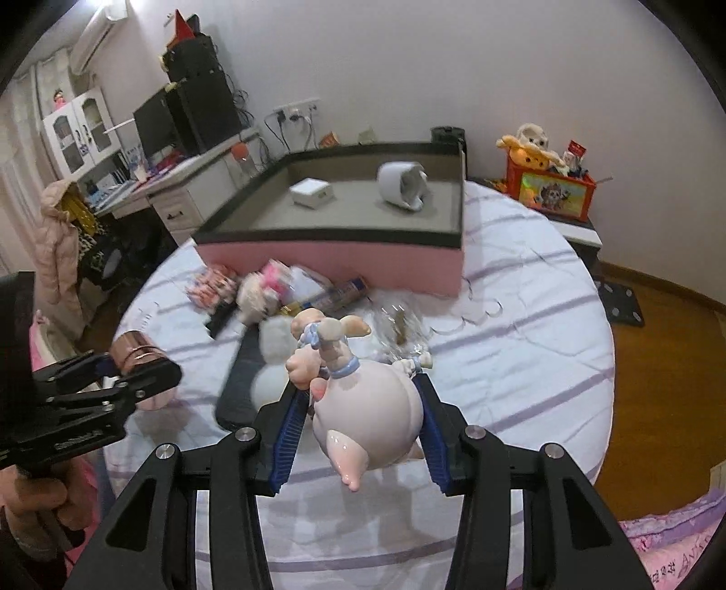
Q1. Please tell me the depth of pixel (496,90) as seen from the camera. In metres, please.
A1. 0.706 metres, roughly.

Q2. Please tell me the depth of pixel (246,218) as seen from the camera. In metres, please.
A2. 0.350 metres, roughly.

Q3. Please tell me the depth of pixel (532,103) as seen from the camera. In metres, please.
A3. 0.681 metres, roughly.

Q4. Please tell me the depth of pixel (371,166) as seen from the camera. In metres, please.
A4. 0.382 metres, roughly.

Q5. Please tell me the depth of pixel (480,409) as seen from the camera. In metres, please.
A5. 0.157 metres, roughly.

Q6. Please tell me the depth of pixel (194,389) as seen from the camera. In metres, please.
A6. 0.205 metres, roughly.

